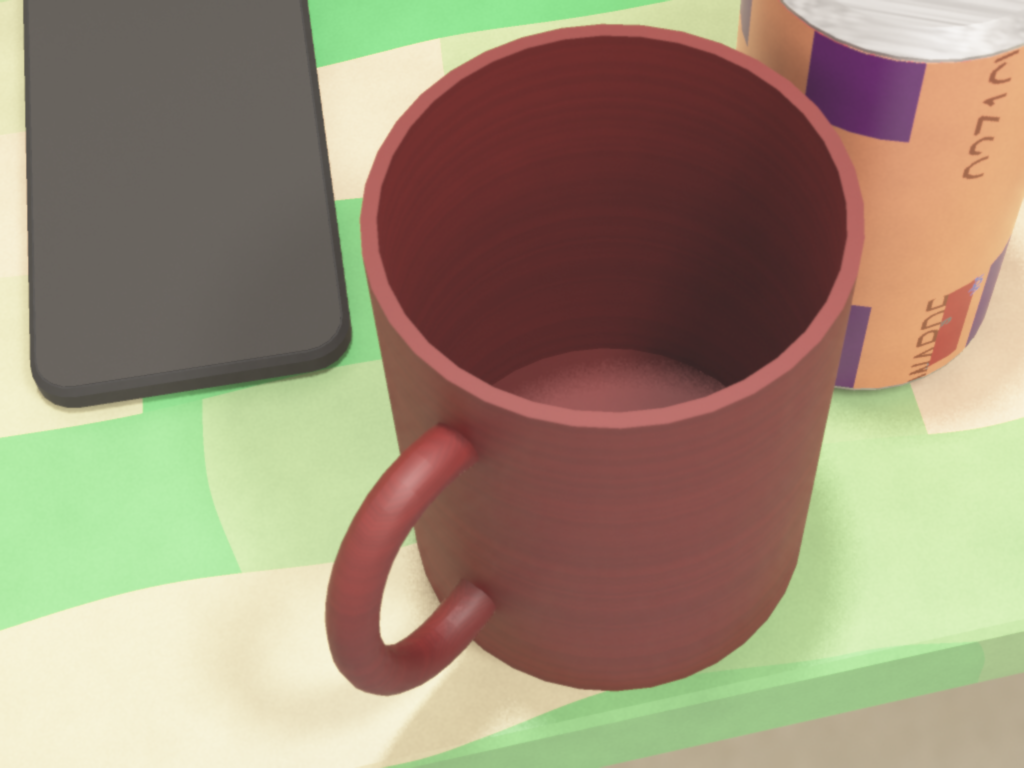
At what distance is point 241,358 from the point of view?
0.429 metres

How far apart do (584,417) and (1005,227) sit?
0.452ft

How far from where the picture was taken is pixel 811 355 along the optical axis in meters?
0.303

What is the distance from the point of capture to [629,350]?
0.431 m

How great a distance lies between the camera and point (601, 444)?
0.983ft

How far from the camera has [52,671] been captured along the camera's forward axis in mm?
398

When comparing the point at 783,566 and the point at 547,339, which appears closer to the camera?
the point at 783,566

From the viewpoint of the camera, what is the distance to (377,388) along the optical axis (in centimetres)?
43.3

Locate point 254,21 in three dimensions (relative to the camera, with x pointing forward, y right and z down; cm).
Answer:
(48.7, -6.9, -9.8)

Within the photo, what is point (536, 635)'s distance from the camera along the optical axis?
0.372 m

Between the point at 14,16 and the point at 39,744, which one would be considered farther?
the point at 14,16

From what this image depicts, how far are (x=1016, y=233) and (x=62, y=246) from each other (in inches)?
9.35

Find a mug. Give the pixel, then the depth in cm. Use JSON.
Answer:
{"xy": [599, 295], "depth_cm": 41.3}

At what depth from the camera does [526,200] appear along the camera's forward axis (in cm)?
37.7

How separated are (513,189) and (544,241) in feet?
0.074

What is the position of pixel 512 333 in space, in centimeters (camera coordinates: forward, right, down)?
(41.6, 0.0, -1.2)

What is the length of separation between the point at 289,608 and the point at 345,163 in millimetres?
127

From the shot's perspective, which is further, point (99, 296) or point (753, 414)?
point (99, 296)
